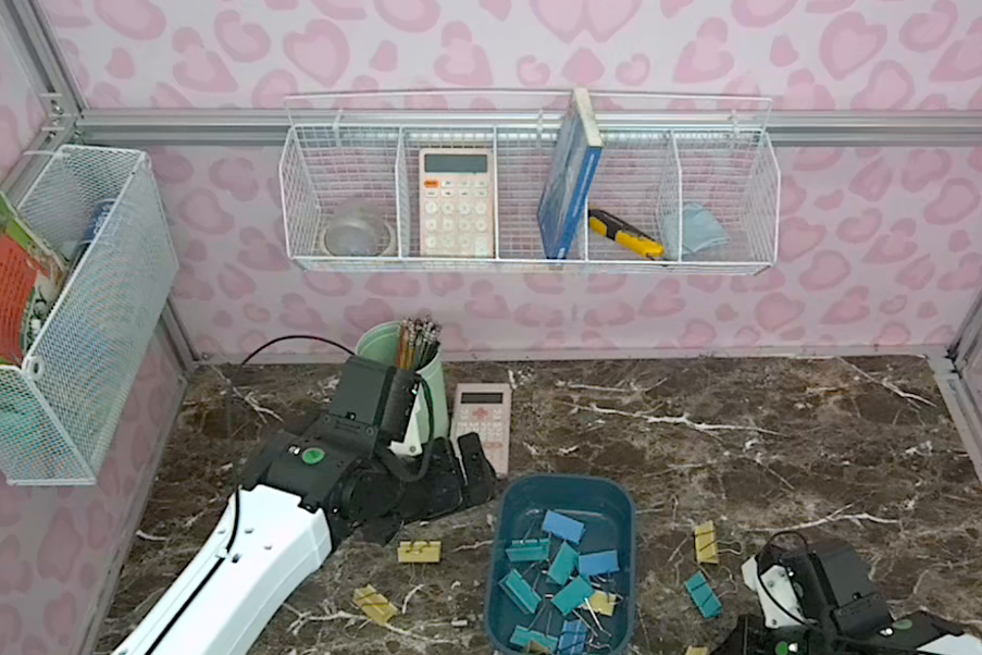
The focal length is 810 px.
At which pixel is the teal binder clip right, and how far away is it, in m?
(709, 602), 0.959 m
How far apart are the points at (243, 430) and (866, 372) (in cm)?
91.3
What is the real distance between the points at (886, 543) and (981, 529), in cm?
13.0
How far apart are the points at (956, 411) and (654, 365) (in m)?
0.441
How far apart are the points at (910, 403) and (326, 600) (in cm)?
85.2
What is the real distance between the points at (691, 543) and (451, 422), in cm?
36.5
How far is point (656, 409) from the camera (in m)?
1.167
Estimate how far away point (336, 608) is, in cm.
97.4
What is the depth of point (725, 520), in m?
1.048
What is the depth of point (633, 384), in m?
1.203
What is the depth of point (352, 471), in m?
0.572
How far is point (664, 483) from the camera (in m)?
1.085
